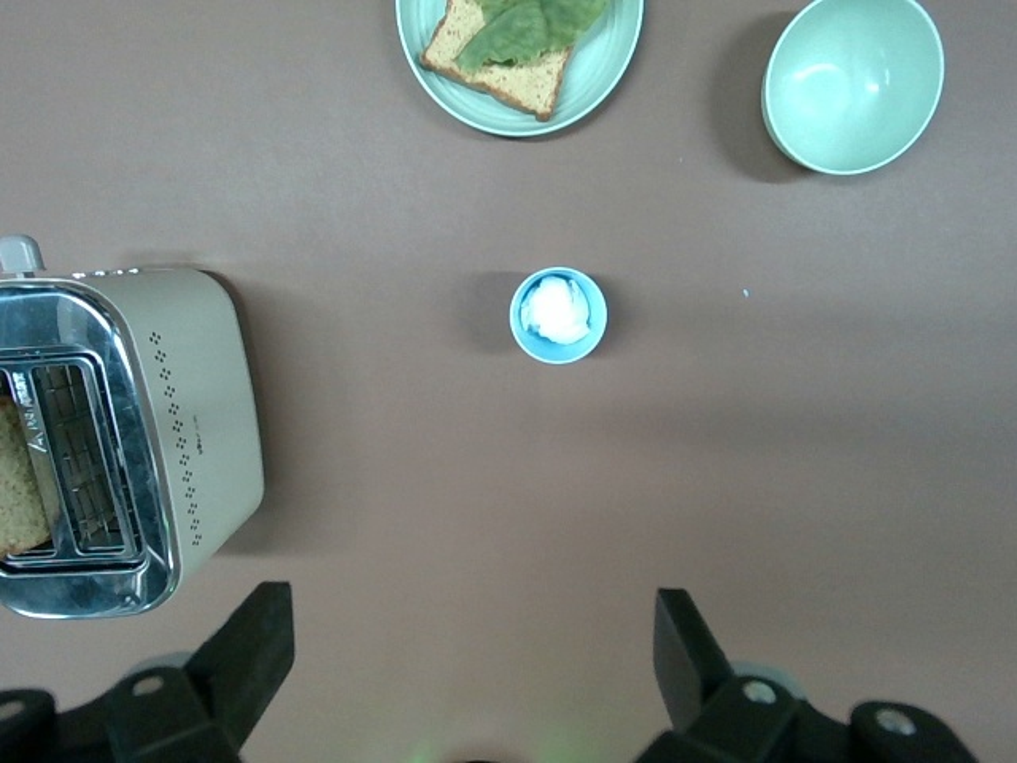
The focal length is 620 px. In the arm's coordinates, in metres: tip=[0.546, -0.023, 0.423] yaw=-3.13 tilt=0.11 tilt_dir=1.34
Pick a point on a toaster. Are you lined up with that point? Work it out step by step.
Toaster: pixel (124, 377)
Where the gripper would land: (515, 364)
Offset right in the image ≈ -0.260 m
Offset up in the image ≈ 0.024 m (measured parallel to the ground, though from here the point appears below the landing spot)
Image right, in the arm's axes = (cos(yaw), sin(yaw)) = (cos(-3.13), sin(-3.13)) = (-1.000, -0.012)
Image up, in the arm's axes = (-sin(yaw), cos(yaw)) = (0.012, -1.000)
Move = offset right × image right + offset up × image up = -0.260 × (-1.000, -0.012) + 0.024 × (0.012, -1.000) = (0.260, -0.021) m
Goal = tip + move = (0.546, -0.023) + (0.260, -0.021) = (0.806, -0.044) m
Distance to move = √(0.260² + (-0.021)²) = 0.261 m
Lined up (within 0.02 m)? 0.261 ≥ 0.02, so no
